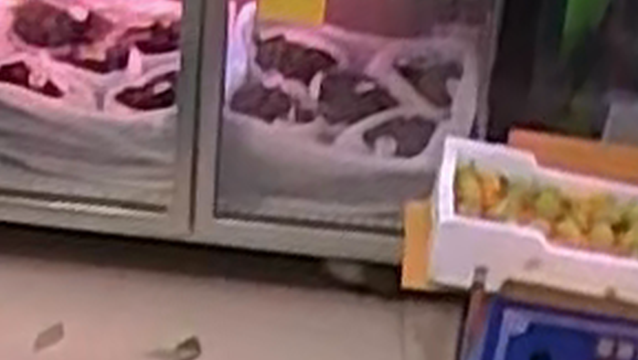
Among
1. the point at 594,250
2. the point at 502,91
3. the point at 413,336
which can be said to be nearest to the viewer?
the point at 594,250

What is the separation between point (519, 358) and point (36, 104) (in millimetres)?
924

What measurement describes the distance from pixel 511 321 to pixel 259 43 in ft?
1.901

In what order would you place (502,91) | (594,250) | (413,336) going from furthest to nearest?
(413,336)
(502,91)
(594,250)

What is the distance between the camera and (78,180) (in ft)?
8.023

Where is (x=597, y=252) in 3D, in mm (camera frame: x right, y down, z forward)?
(352, 92, 1800)

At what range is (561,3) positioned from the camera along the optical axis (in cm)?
197.0

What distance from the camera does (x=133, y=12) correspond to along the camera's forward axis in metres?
2.066

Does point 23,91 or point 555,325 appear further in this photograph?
point 23,91

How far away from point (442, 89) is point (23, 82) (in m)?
0.682

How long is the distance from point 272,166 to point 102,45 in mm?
370

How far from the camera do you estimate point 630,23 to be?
223.7 cm

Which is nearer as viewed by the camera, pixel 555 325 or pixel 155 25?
pixel 555 325

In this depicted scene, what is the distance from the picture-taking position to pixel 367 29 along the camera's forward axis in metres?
2.038

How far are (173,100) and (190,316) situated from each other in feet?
1.296

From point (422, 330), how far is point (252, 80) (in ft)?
1.610

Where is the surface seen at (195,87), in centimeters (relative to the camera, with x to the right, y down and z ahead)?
(-20.0, -15.0, 223.0)

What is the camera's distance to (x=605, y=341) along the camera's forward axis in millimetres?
1845

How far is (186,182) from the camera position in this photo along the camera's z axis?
2.412 m

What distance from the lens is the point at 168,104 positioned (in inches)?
89.41

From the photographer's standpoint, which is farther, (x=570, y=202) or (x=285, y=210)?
(x=285, y=210)

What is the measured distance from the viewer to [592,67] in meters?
2.286

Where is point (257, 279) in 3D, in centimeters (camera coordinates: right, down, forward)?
(-11.0, 17.6, 246.4)
